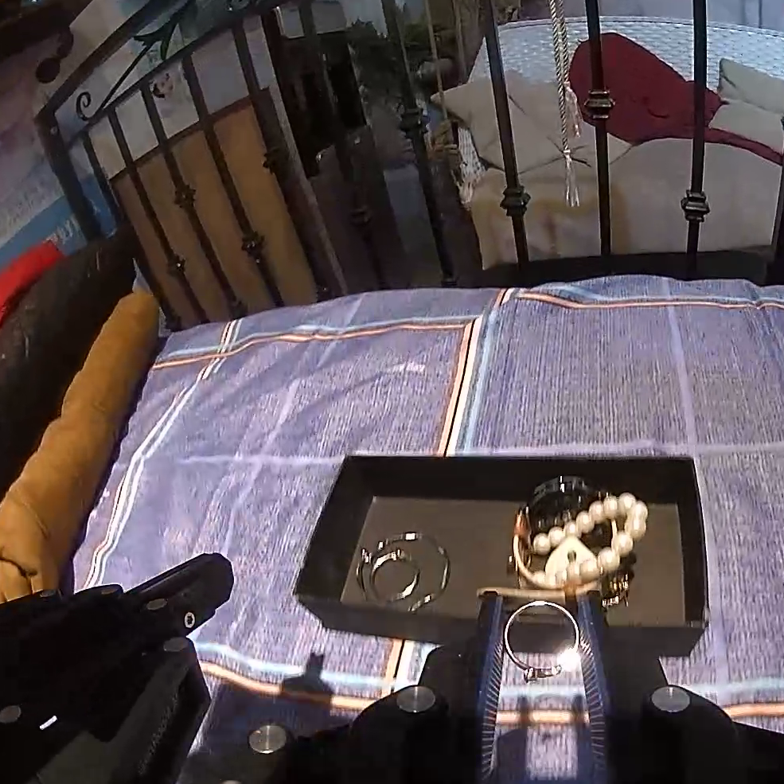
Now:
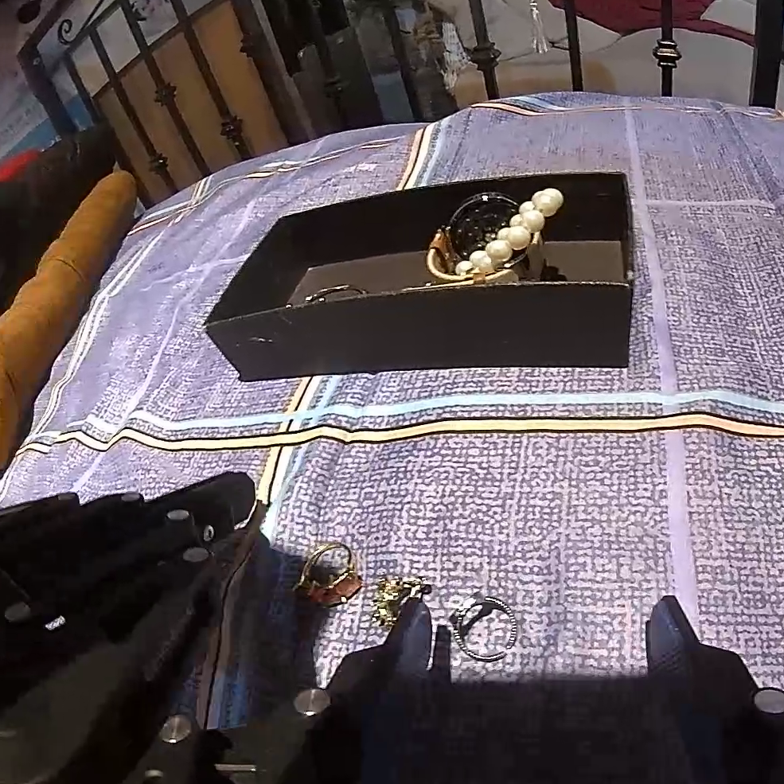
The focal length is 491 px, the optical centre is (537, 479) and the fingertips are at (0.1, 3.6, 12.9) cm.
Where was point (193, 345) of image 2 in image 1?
[260, 567]
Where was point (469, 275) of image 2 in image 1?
[559, 585]
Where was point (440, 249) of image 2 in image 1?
[523, 535]
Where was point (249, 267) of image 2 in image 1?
[325, 519]
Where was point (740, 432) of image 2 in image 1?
[774, 713]
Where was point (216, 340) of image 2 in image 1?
[305, 605]
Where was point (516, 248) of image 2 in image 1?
[605, 571]
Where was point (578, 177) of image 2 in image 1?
[650, 463]
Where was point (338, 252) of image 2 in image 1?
[406, 489]
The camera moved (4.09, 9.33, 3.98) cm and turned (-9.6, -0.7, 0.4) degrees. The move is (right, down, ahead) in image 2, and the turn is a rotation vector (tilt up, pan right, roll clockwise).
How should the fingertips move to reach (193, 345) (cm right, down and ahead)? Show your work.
Match in image 1: (260, 567)
Lens distortion: too large to triangulate
Depth by eye ≈ 23.9 cm
Right of the camera ≈ -21.2 cm
Down from the camera ≈ -8.3 cm
Offset = (right, down, depth) − fingertips = (-21.2, -8.3, 23.9) − (0.1, 3.6, 12.9) = (-21.3, -11.9, 11.0) cm
Is that point where the fingertips would close? no
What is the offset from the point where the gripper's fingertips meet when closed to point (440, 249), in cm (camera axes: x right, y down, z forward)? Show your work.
Match in image 1: (523, 535)
Lens distortion: too large to triangulate
Depth by eye ≈ 20.6 cm
Right of the camera ≈ -4.5 cm
Down from the camera ≈ -10.6 cm
Offset = (right, down, depth) − fingertips = (-4.5, -10.6, 20.6) − (0.1, 3.6, 12.9) = (-4.6, -14.2, 7.7) cm
Is that point where the fingertips would close? no
